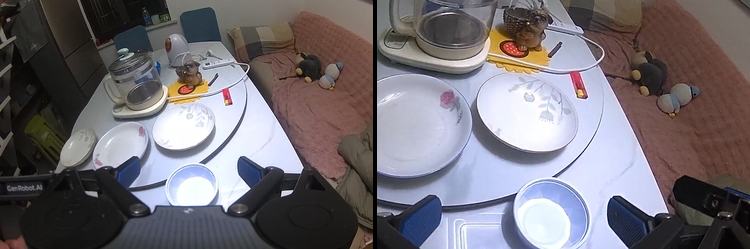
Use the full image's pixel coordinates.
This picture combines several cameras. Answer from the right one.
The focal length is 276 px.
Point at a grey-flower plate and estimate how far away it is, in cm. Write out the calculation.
Pixel: (527, 114)
Endpoints: (477, 95), (577, 132)
Apparent size = √((577 - 477)² + (132 - 95)²) = 107 px
True size ≈ 19.1 cm
Distance = focal length · true size / apparent size = 276 · 19.1 / 107 = 49.3 cm
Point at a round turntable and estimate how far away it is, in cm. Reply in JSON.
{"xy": [584, 139], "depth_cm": 52.5}
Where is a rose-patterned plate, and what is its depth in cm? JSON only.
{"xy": [408, 124], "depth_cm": 40.0}
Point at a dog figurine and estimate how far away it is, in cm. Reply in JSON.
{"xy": [529, 26], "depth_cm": 59.1}
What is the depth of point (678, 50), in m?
1.51
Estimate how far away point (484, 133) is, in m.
0.46
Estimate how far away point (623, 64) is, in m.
1.55
